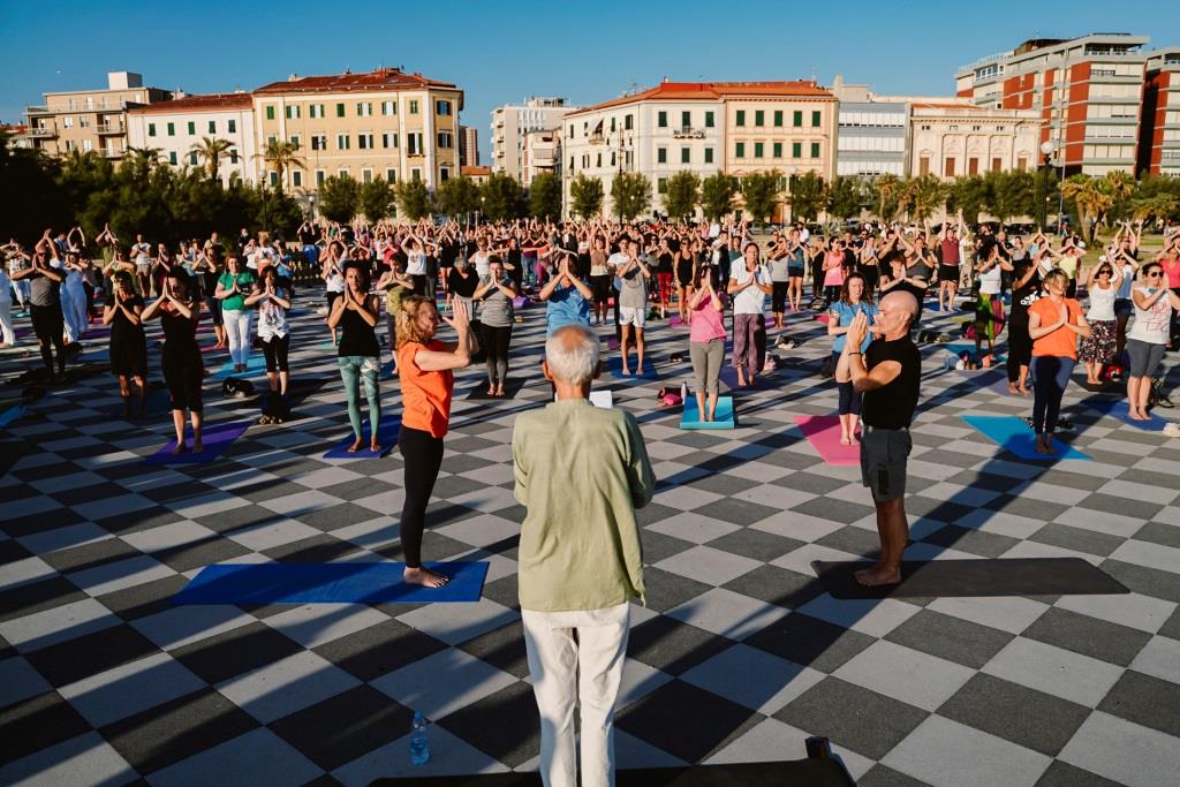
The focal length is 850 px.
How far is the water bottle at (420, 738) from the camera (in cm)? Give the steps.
Endpoints: (419, 711), (419, 765)
Real size ≈ 25.0 cm
Apparent size = 765 - 711 = 54 px
Depth = focal length · real size / apparent size = 850 · 25.0 / 54 = 393.5 cm
